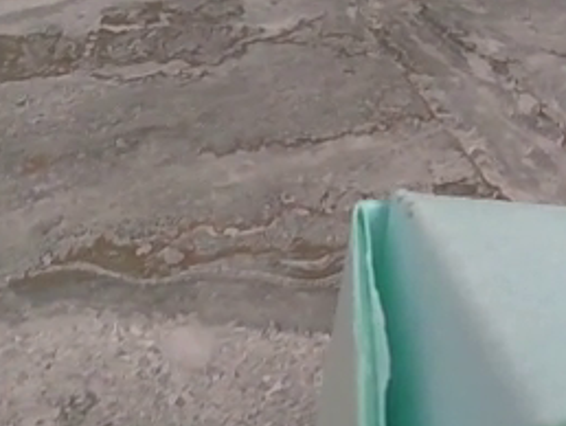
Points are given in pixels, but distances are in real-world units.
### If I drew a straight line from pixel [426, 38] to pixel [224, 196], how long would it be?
11.4 centimetres

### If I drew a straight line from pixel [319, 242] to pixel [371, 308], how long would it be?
14.6 centimetres

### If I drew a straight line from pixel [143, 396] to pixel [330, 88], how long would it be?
12.9 centimetres

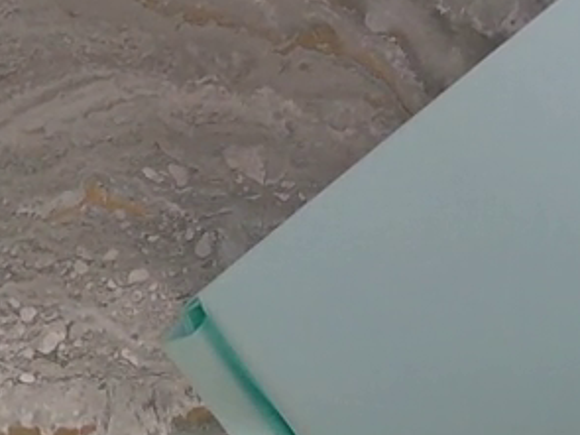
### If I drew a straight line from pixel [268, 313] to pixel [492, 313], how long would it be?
3.6 centimetres

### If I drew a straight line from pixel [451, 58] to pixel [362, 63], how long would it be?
2.2 centimetres

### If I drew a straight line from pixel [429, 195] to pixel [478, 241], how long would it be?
1.2 centimetres

